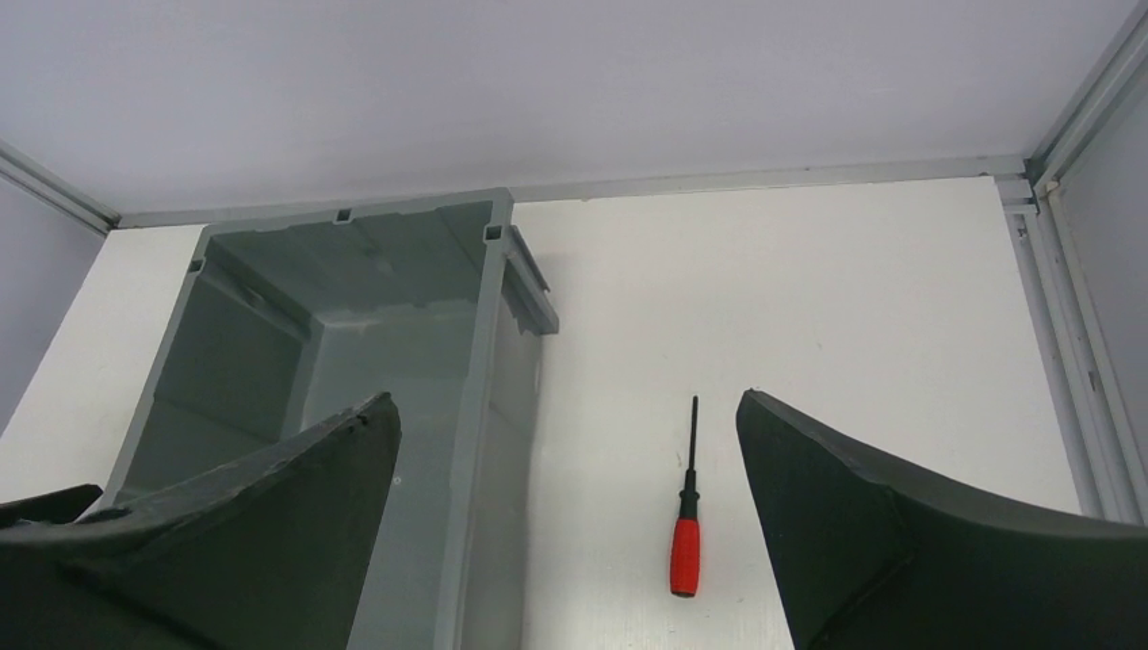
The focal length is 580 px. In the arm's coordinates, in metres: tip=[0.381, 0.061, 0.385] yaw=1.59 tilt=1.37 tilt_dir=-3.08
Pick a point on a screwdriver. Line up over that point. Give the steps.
Screwdriver: at (687, 522)
Where the gripper would land: (678, 553)
Offset right in the picture ≈ 0.008 m
Offset up in the picture ≈ 0.024 m
Picture right, in the arm's axes = (cos(yaw), sin(yaw)) = (cos(1.59), sin(1.59)) = (-0.019, 1.000)
Picture up, in the arm's axes = (-sin(yaw), cos(yaw)) = (-1.000, -0.019)
Move = offset right * picture right + offset up * picture up = 0.008 * (-0.019, 1.000) + 0.024 * (-1.000, -0.019) = (-0.024, 0.008) m
Target = tip + move = (0.381, 0.061) + (-0.024, 0.008) = (0.357, 0.069) m
Length of the move = sqrt((-0.024)^2 + 0.008^2) = 0.025 m
Lined up already (within 0.02 m)? 0.025 >= 0.02, so no
